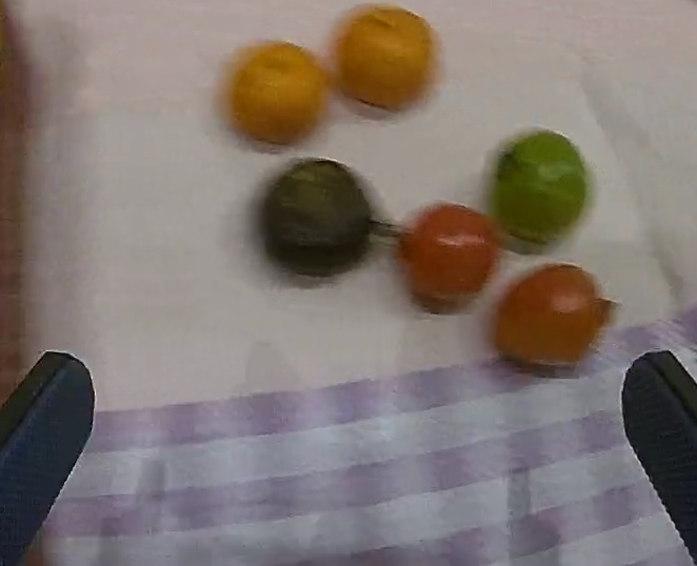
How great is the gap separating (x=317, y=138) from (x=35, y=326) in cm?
12.4

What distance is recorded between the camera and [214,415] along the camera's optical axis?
0.194 m

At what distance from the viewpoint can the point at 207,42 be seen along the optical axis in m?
0.257

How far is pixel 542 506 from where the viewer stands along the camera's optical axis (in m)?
0.189

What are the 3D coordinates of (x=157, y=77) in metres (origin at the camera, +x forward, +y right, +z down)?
(0.247, -0.079, -0.082)

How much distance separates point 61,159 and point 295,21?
0.117 m

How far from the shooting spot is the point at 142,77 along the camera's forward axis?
0.247m

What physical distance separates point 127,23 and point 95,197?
9.1cm

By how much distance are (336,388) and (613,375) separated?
3.68 inches

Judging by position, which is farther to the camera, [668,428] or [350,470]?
[350,470]

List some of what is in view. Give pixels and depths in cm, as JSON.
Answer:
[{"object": "green fruit", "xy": [538, 189], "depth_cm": 20.3}, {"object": "dark fruit", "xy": [317, 218], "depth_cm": 20.0}]

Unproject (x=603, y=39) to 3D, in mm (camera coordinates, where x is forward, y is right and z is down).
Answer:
(273, 121, -111)

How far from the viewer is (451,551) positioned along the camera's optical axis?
0.181 metres

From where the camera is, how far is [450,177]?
23.7 centimetres

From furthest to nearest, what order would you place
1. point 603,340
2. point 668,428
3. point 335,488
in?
point 603,340 > point 335,488 > point 668,428

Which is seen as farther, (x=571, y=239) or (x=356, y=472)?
(x=571, y=239)

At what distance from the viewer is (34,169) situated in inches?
8.85

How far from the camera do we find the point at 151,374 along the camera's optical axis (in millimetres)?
198
